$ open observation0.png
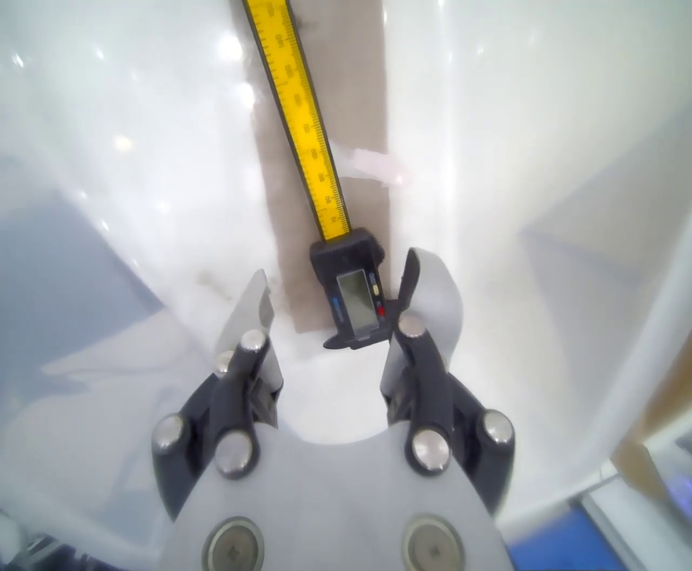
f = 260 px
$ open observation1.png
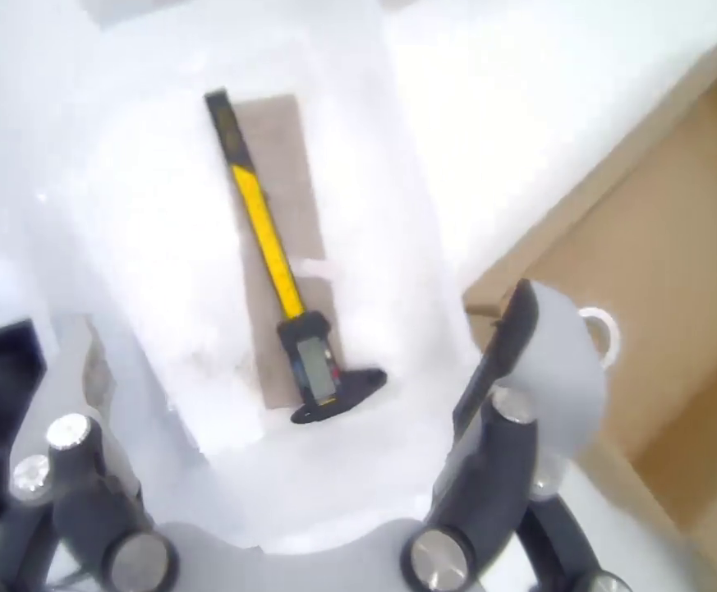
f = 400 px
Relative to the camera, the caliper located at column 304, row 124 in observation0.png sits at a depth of 10.5 cm.
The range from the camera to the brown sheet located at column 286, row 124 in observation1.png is 27.3 cm.
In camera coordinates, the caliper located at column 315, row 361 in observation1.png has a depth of 26.6 cm.
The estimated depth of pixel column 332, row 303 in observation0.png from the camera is 14.1 cm.
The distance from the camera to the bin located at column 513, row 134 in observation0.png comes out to 12.4 cm.
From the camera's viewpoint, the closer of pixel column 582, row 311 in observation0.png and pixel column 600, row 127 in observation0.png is pixel column 600, row 127 in observation0.png.
